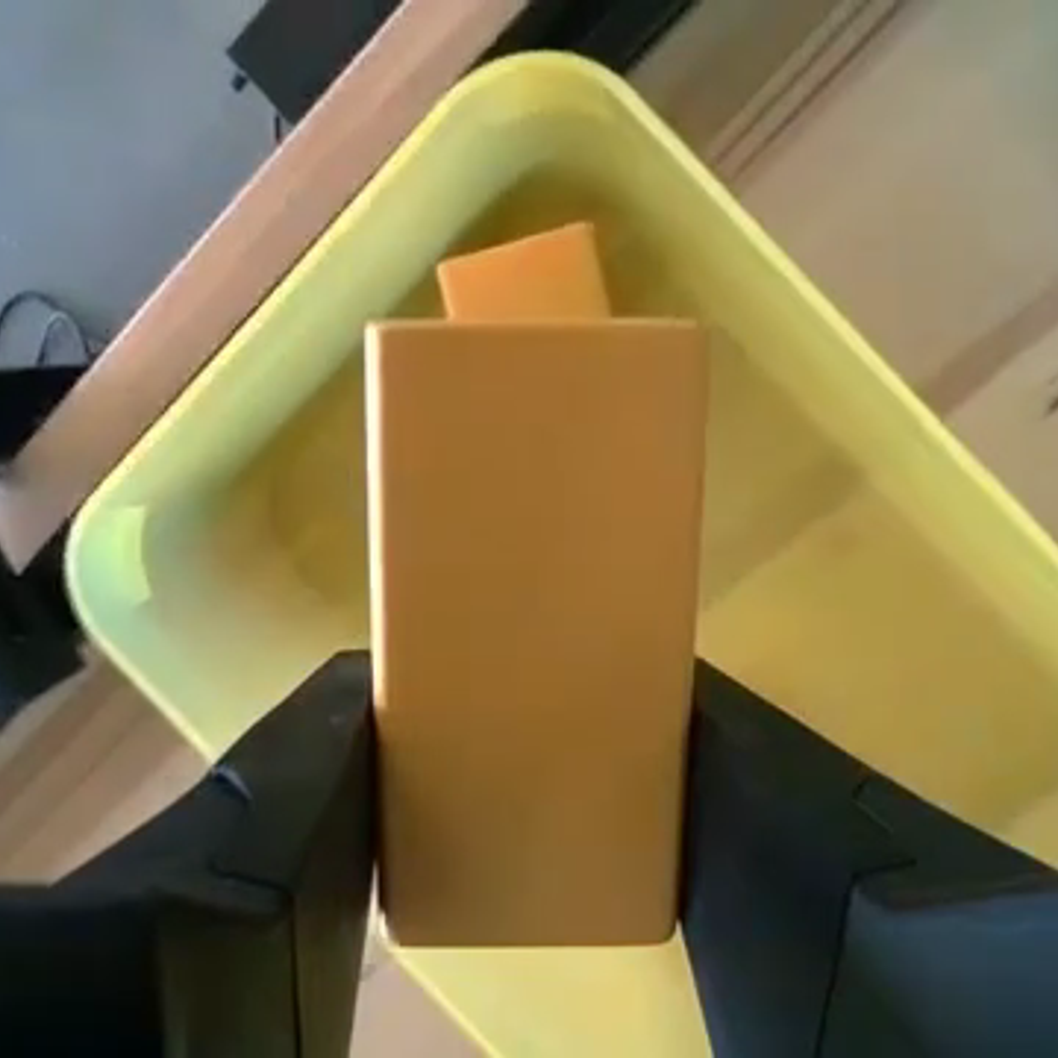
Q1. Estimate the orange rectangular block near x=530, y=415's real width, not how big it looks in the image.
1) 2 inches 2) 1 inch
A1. 2) 1 inch

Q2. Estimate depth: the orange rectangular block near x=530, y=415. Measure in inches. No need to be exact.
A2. 3 inches.

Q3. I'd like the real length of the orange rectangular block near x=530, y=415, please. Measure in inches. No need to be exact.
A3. 2 inches.

